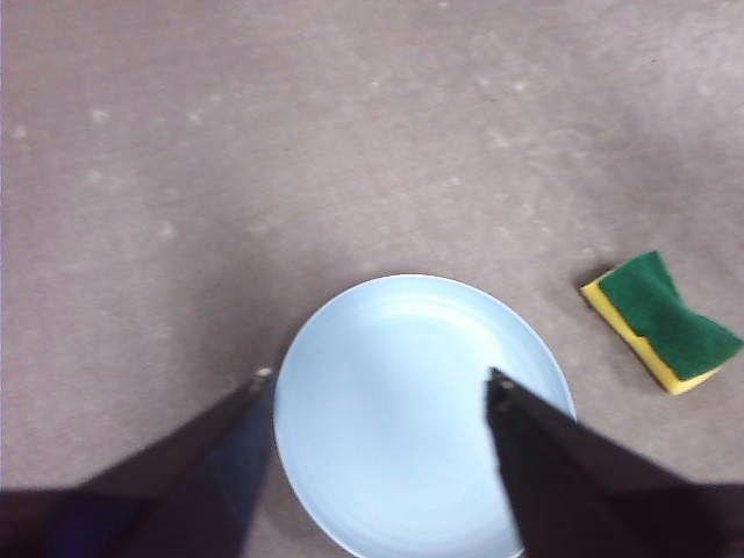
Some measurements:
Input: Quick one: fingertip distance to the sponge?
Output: About 34 cm straight-line.
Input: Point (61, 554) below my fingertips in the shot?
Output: Yes.
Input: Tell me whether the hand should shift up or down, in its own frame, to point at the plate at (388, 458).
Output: Move down.
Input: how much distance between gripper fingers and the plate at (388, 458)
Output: About 24 cm from the plate.
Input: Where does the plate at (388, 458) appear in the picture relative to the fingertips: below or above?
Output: In the picture, the plate at (388, 458) is below the fingertips.
